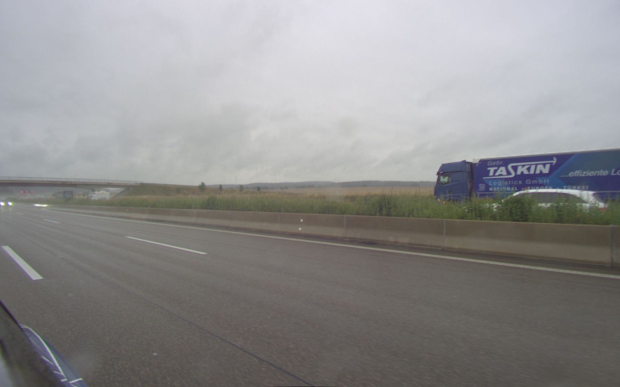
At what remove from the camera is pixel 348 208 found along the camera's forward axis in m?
12.2

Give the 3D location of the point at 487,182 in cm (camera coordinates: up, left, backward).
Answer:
(67, -1252, -2213)

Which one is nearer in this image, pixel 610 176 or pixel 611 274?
pixel 611 274

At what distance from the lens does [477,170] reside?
2252 cm

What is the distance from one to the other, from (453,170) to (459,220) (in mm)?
16336

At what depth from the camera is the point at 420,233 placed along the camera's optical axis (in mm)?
9666

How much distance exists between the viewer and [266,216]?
1453cm

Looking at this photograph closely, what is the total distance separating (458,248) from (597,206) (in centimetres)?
320

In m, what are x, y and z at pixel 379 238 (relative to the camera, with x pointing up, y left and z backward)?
(-1.44, -2.40, -10.47)

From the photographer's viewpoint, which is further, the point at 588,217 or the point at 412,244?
the point at 412,244

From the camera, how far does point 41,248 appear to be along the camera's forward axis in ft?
33.1

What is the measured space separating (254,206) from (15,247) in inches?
352

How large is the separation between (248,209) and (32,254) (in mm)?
8551

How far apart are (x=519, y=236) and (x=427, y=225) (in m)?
2.32

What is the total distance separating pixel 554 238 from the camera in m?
7.48

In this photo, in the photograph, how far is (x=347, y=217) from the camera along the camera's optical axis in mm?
11533

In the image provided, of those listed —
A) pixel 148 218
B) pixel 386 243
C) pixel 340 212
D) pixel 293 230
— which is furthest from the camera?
pixel 148 218

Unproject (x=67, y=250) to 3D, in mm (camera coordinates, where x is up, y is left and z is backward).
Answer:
(-1658, 6993, -9476)

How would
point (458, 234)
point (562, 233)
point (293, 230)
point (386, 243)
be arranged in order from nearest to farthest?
point (562, 233)
point (458, 234)
point (386, 243)
point (293, 230)

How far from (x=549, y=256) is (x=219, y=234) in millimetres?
10931

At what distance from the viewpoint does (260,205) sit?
604 inches

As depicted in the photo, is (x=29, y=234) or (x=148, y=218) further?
(x=148, y=218)

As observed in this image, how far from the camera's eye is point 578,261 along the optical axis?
23.3 feet
